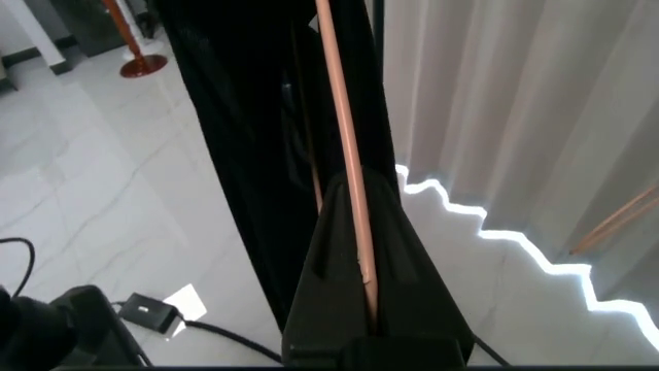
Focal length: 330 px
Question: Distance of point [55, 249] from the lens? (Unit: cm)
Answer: About 149.1 cm

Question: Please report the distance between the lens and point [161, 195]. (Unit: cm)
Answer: About 166.2 cm

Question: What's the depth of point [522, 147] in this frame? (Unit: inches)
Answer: About 44.9 in

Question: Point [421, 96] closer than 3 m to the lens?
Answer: Yes

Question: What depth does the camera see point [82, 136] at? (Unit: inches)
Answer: About 82.3 in

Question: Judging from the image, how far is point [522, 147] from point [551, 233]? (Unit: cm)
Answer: About 36.1 cm

